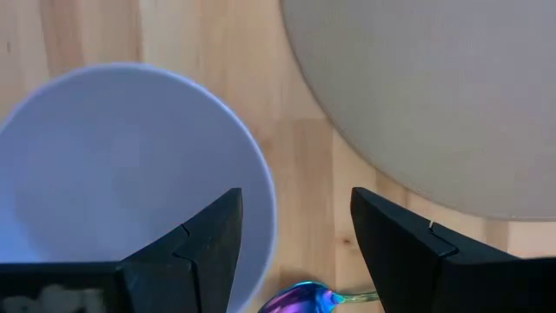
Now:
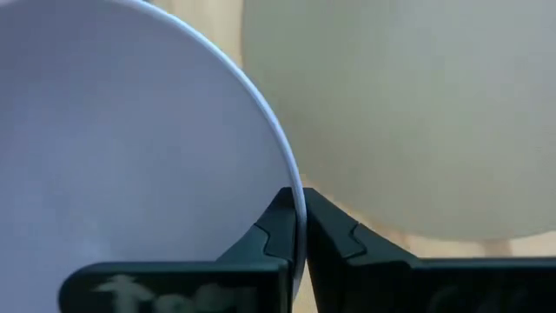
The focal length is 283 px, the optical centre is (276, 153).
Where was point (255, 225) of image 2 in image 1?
on the gripper
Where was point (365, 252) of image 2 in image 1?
on the gripper
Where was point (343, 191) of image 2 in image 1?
[364, 123]
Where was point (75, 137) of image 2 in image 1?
out of view
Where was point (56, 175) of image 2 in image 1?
out of view
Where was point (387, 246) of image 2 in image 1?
on the gripper
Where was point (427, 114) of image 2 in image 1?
[490, 58]
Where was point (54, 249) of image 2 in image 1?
out of view
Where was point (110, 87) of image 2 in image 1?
out of view
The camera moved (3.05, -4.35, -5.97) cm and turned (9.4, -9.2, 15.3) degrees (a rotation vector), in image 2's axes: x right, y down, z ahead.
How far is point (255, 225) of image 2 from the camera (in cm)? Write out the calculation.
Same point in image 1: it moves with the camera, so can't triangulate
Depth ≈ 7.4 cm
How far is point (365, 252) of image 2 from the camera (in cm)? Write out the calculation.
Same point in image 1: it moves with the camera, so can't triangulate
Depth ≈ 6.0 cm
